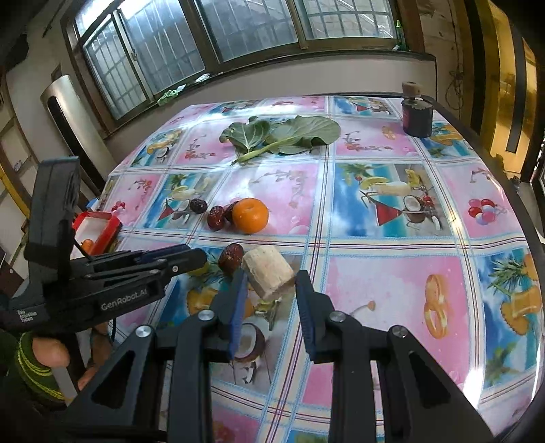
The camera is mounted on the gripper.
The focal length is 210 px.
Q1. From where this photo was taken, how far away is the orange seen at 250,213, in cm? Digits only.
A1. 19.9

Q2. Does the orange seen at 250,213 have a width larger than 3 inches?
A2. no

